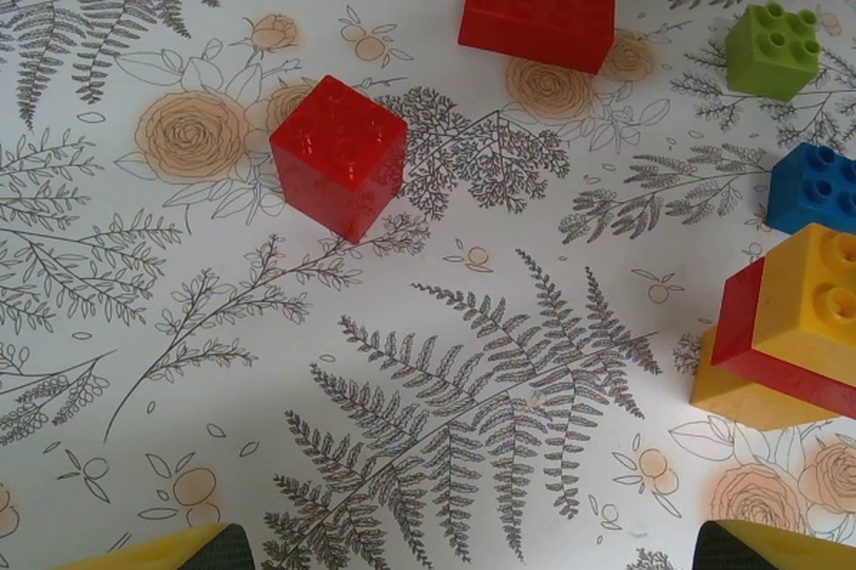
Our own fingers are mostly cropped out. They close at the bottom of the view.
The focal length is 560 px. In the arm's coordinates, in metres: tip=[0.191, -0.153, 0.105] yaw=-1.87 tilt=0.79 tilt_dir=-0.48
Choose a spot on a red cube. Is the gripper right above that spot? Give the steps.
Red cube: pixel (338, 149)
Going straight down, the gripper lands at: (422, 539)
Offset right in the image ≈ -0.032 m
Offset up in the image ≈ 0.116 m
Image right, in the arm's axes = (cos(yaw), sin(yaw)) = (cos(-1.87), sin(-1.87)) = (-0.295, -0.956)
Image up, in the arm's axes = (-sin(yaw), cos(yaw)) = (0.956, -0.295)
Move = offset right × image right + offset up × image up = -0.032 × (-0.295, -0.956) + 0.116 × (0.956, -0.295) = (0.120, -0.004) m
Goal = tip + move = (0.191, -0.153) + (0.120, -0.004) = (0.311, -0.157) m
Distance to move = √(0.120² + (-0.004)²) = 0.120 m
Lined up (within 0.02 m)? 0.120 ≥ 0.02, so no
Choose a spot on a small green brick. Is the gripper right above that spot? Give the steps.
Small green brick: pixel (770, 46)
Going straight down, the gripper lands at: (422, 539)
Offset right in the image ≈ 0.146 m
Offset up in the image ≈ 0.197 m
Image right, in the arm's axes = (cos(yaw), sin(yaw)) = (cos(-1.87), sin(-1.87)) = (-0.295, -0.956)
Image up, in the arm's axes = (-sin(yaw), cos(yaw)) = (0.956, -0.295)
Move = offset right × image right + offset up × image up = 0.146 × (-0.295, -0.956) + 0.197 × (0.956, -0.295) = (0.145, -0.198) m
Goal = tip + move = (0.191, -0.153) + (0.145, -0.198) = (0.336, -0.351) m
Distance to move = √(0.145² + (-0.198)²) = 0.245 m
Lined up (within 0.02 m)? 0.245 ≥ 0.02, so no
